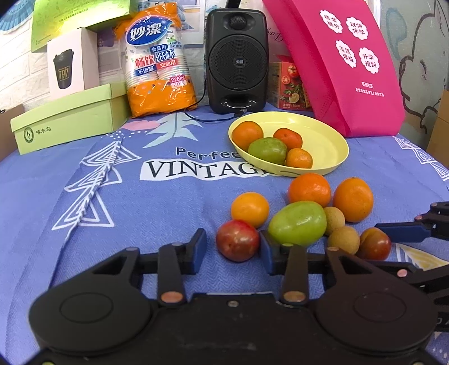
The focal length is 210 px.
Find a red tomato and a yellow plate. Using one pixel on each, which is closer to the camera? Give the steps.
Red tomato: at (237, 240), depth ≈ 14.0 cm
Yellow plate: at (328, 147), depth ≈ 30.7 cm
Comparison: 14.0 < 30.7
Closer: red tomato
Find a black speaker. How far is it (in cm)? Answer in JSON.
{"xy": [236, 33], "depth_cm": 32.7}
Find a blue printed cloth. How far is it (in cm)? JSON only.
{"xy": [142, 185], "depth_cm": 21.2}
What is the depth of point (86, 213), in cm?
17.4
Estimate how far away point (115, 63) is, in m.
0.390
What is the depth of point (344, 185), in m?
0.177
